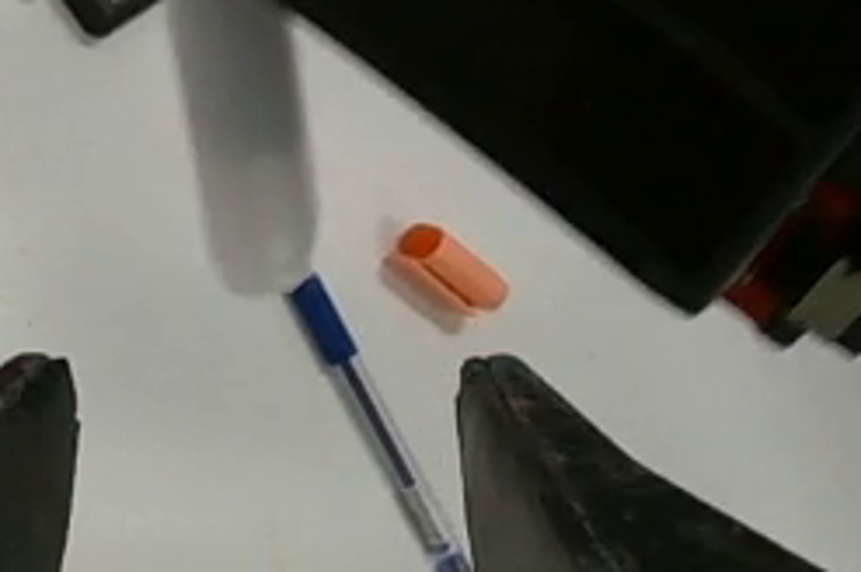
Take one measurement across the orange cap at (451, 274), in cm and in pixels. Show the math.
Actual span ≈ 4.4 cm
Edges: (402, 235), (494, 309)
Span in the image = √((494 - 402)² + (309 - 235)²) = 118 px
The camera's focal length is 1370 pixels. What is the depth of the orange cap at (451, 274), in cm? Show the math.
Depth = focal length × actual span / span in the image = 1370 × 4.4 / 118 = 51.1 cm
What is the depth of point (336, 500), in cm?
42.4
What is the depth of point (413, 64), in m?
0.15
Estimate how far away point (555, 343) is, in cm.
53.8
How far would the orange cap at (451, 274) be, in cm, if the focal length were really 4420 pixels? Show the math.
Depth = focal length × actual span / span in the image = 4420 × 4.4 / 118 = 164.8 cm
